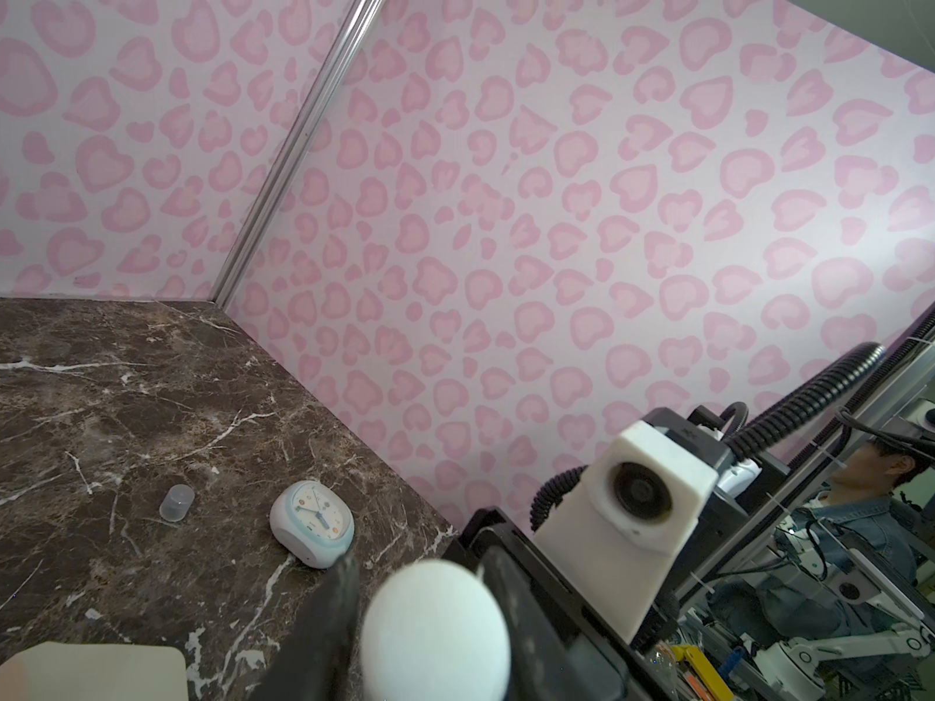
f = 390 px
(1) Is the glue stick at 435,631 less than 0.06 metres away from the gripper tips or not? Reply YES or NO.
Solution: YES.
